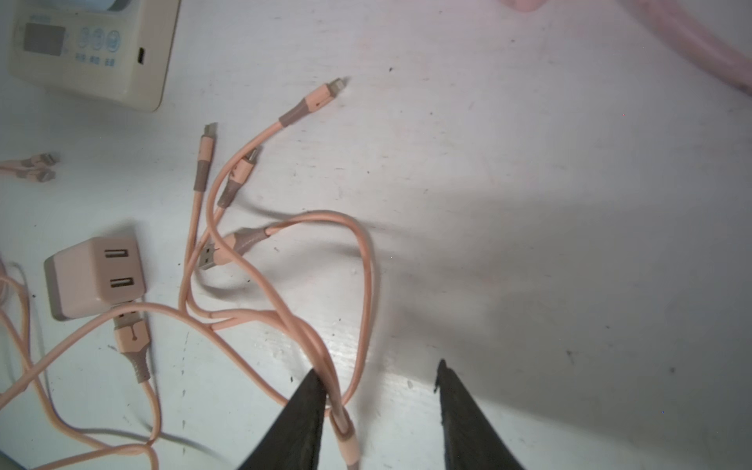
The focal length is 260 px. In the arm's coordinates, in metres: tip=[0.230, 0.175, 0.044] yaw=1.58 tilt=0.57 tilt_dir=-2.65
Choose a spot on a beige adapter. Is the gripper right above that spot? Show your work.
Beige adapter: at (95, 276)
Where the gripper would land: (401, 345)
Offset right in the picture ≈ -0.181 m
Offset up in the picture ≈ 0.028 m
Picture right, in the arm's axes = (cos(yaw), sin(yaw)) = (cos(1.58), sin(1.58)) = (-0.009, 1.000)
Picture up, in the arm's axes = (-sin(yaw), cos(yaw)) = (-1.000, -0.009)
Move = offset right × picture right + offset up × picture up = -0.181 × (-0.009, 1.000) + 0.028 × (-1.000, -0.009) = (-0.026, -0.181) m
New position = tip + move = (0.230, 0.175) + (-0.026, -0.181) = (0.204, -0.006) m
Distance to move = √((-0.026)² + (-0.181)²) = 0.183 m
Lined up (within 0.02 m)? 0.183 ≥ 0.02, so no
